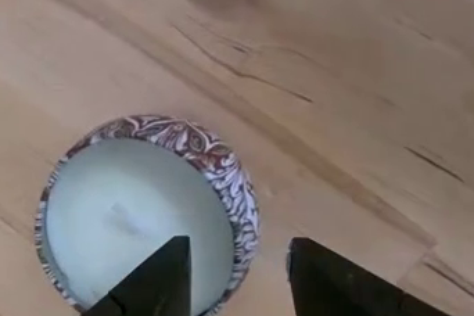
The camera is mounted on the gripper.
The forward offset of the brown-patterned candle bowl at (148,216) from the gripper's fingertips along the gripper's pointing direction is 1.3 cm.
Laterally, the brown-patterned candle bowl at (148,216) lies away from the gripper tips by 2.6 cm to the left.
